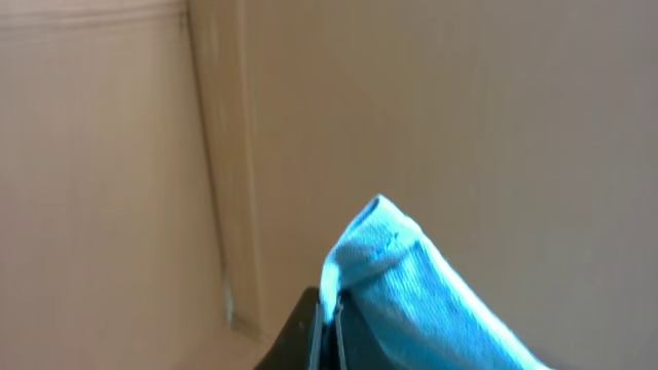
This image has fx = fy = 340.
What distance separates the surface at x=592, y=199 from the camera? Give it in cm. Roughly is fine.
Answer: 33cm
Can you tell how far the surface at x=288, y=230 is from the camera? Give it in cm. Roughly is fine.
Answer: 53cm
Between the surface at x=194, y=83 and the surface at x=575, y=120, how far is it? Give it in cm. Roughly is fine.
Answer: 46cm
